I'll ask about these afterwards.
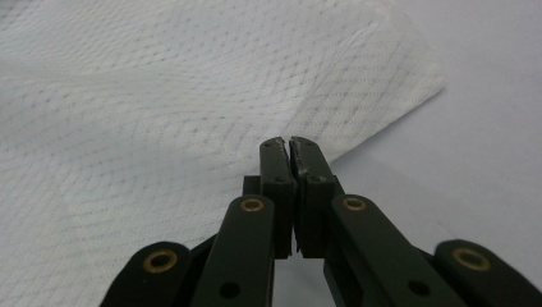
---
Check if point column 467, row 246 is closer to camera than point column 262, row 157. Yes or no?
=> yes
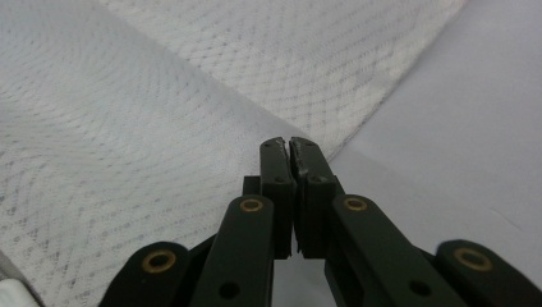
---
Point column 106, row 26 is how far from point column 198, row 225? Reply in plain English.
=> Best guess: 15 centimetres.
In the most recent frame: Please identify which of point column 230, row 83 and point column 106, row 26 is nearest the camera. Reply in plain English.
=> Point column 230, row 83 is the nearer one.
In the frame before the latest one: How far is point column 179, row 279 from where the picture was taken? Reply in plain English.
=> I'd estimate 5 centimetres.
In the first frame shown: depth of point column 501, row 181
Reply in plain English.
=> I'd estimate 11 centimetres.
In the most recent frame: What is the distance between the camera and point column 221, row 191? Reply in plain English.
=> About 10 centimetres.
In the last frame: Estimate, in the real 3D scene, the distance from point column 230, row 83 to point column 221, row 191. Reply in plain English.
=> It comes to 5 centimetres.
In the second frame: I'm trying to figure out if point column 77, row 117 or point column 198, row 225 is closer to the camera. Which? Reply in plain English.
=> Point column 198, row 225 sits closer.
